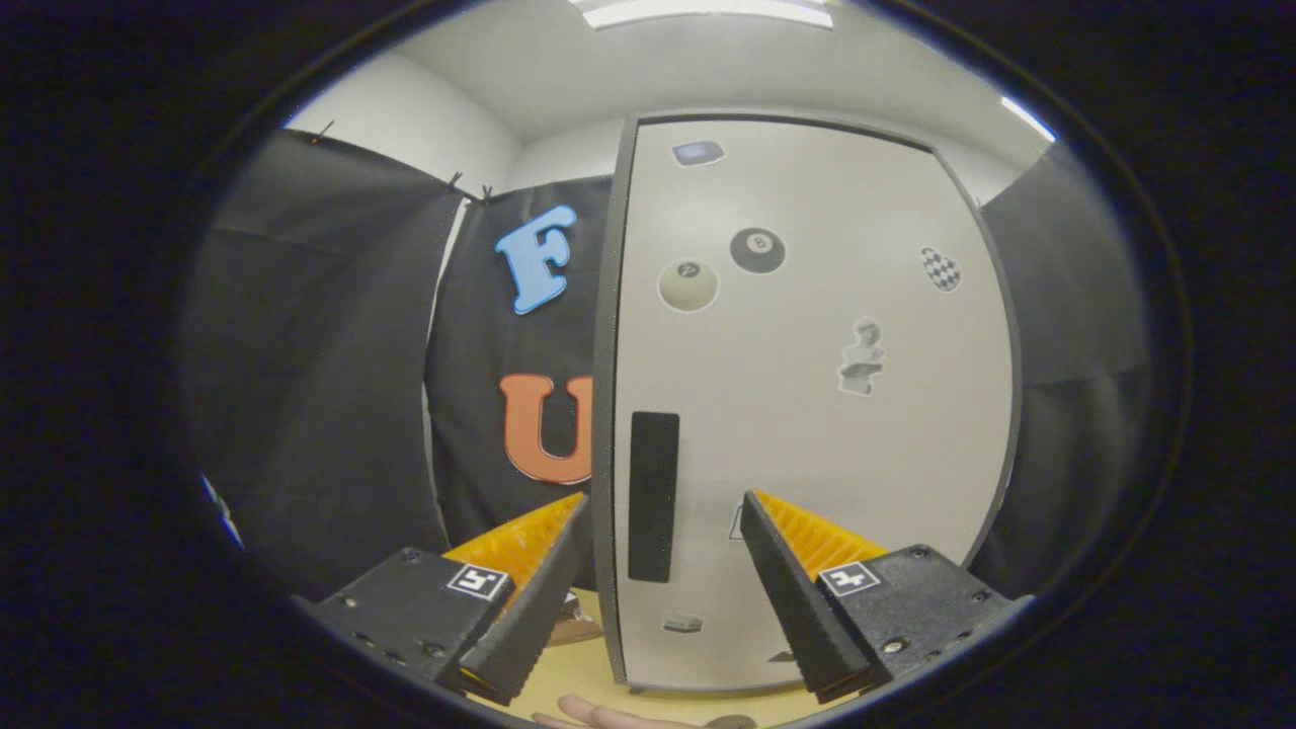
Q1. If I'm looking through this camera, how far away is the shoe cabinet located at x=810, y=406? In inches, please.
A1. about 8.4 inches

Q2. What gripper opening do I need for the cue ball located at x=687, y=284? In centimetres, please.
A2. about 4.4 centimetres

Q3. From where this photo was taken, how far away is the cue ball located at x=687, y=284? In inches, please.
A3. about 9.4 inches

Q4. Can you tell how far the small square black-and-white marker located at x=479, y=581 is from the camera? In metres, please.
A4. about 0.063 metres

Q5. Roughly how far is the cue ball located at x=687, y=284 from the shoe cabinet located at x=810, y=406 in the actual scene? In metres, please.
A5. about 0.136 metres

